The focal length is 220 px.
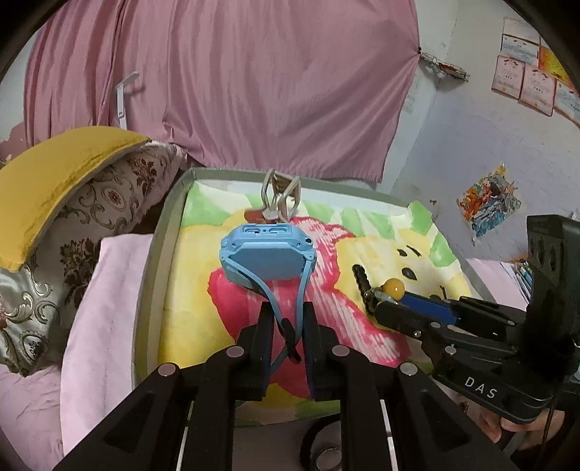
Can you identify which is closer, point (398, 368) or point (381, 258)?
point (398, 368)

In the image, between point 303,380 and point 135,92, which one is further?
point 135,92

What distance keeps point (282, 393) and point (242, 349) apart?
0.049 meters

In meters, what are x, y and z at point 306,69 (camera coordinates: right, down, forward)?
(0.100, -0.903, 0.821)

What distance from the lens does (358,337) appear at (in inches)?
6.03

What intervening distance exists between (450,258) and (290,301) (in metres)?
0.254

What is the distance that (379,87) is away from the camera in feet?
2.937

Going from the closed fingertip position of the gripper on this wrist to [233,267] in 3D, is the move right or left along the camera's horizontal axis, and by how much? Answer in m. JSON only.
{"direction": "left", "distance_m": 0.029}

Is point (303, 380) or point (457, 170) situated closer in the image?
point (303, 380)

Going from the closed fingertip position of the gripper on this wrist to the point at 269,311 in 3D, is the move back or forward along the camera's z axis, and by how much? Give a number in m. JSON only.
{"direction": "back", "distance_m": 0.023}

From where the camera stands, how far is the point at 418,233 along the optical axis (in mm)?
309

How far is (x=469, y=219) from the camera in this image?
844mm

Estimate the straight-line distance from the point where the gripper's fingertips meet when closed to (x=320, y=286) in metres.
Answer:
0.062

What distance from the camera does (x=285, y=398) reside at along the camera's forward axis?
102 millimetres

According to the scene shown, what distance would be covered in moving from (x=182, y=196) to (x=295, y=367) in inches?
7.53

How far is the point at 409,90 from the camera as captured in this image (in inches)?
36.26

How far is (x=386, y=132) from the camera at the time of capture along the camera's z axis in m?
1.097

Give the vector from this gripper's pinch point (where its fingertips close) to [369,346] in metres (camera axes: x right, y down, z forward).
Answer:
(0.062, 0.035, 0.016)

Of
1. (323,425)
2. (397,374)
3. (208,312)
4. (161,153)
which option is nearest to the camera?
(397,374)

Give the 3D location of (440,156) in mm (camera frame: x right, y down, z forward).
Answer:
(913, -571, 1004)

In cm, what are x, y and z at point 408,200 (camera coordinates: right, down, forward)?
(81.0, -34.3, 129.6)

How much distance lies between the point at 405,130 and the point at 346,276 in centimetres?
140.0

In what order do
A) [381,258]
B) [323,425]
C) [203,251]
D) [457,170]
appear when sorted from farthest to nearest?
[457,170], [381,258], [203,251], [323,425]

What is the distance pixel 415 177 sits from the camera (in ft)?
4.002

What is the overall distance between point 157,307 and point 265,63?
1.155m

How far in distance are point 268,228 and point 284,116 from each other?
1.114 metres

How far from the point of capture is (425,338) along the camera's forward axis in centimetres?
11.0
